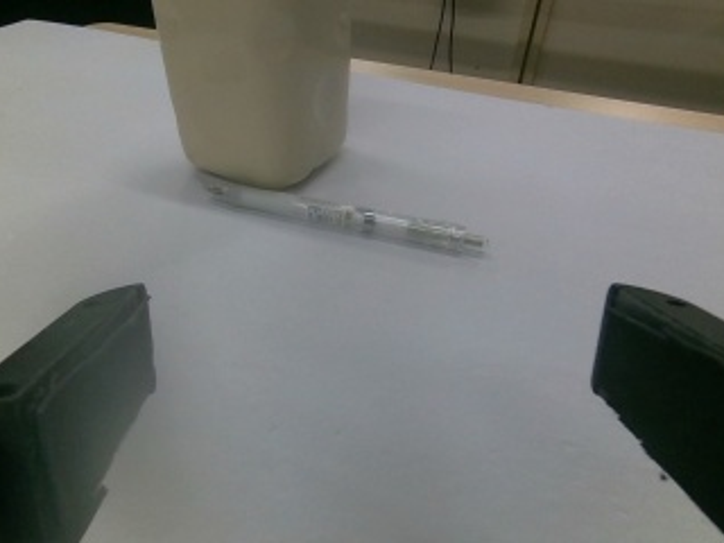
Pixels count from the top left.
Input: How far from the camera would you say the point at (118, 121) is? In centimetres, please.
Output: around 34 centimetres
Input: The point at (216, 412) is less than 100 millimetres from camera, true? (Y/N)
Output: N
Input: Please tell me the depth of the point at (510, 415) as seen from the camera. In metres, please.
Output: around 0.17 metres
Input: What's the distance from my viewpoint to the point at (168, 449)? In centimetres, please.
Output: around 15 centimetres
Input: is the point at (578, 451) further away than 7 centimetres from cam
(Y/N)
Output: Y
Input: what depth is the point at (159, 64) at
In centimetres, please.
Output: around 44 centimetres
